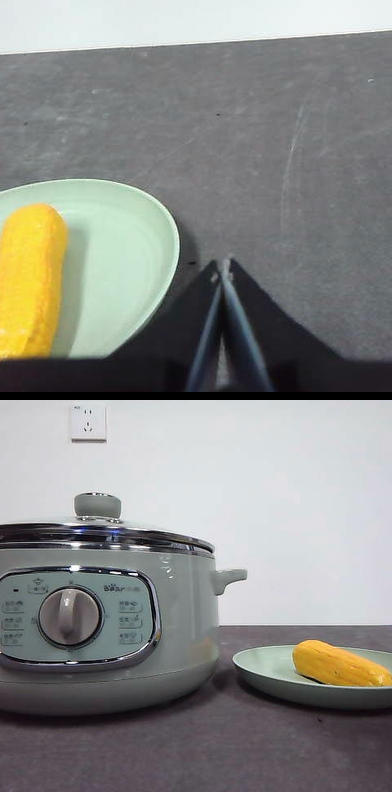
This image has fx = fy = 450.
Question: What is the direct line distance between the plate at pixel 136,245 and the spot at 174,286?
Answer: 0.046 m

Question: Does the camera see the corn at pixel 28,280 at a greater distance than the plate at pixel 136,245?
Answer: nope

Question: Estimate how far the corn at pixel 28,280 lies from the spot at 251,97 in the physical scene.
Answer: 0.362 m

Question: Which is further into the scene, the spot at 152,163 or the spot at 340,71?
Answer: the spot at 340,71

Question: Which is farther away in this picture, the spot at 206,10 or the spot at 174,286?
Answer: the spot at 206,10

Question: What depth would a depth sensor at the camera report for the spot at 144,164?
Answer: 0.437 m

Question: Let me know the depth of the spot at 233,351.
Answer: 0.107 m

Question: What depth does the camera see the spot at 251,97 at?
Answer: 0.545 m

